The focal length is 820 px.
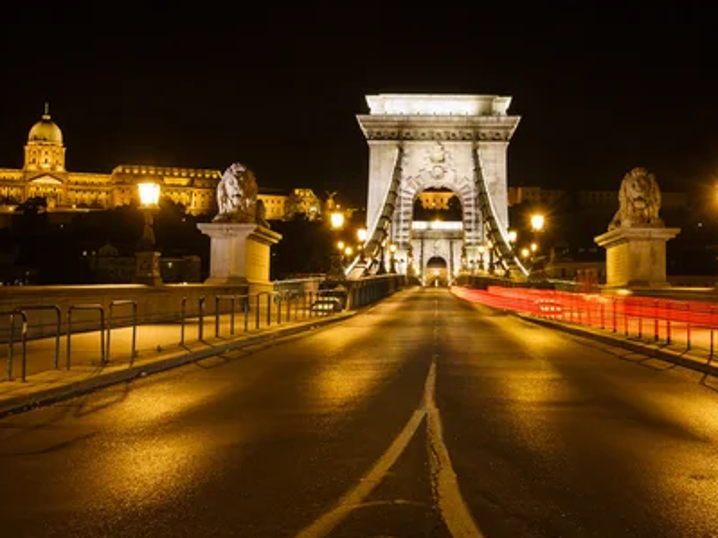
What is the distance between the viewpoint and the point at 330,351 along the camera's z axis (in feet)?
50.7

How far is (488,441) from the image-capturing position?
7.04 metres

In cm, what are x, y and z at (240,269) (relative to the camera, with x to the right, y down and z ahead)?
(-361, 0, 2532)

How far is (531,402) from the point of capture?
9260mm

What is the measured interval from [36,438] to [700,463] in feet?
18.5

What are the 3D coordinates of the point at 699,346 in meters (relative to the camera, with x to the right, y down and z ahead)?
(6.19, 1.41, 14.69)

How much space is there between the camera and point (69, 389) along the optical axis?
996 cm

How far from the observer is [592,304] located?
22.3m

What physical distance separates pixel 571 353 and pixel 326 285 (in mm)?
17182

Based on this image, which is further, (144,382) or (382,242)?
(382,242)

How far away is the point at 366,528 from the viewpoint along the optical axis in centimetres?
468

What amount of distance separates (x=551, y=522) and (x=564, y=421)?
335 centimetres

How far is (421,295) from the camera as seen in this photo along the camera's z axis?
5442cm

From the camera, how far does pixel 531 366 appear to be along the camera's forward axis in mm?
12934

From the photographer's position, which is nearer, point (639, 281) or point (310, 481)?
point (310, 481)

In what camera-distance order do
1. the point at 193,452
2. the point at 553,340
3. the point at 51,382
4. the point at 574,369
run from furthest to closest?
the point at 553,340 > the point at 574,369 > the point at 51,382 > the point at 193,452

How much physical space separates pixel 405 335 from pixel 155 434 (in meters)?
12.5

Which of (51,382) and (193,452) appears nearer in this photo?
(193,452)

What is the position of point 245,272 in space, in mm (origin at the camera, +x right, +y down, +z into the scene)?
(-3456, 111, 25425)

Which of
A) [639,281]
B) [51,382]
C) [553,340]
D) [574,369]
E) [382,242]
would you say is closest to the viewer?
[51,382]

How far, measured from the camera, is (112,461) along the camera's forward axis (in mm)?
6538

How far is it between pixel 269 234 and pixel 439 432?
2122 cm

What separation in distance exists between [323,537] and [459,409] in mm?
4419
